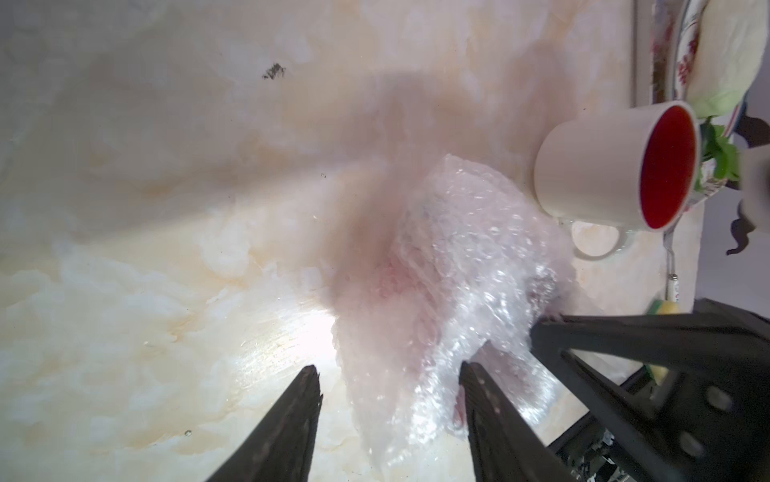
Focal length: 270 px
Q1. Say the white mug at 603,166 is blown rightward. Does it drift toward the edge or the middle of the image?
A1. the edge

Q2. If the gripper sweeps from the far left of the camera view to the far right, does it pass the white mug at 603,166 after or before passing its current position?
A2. after

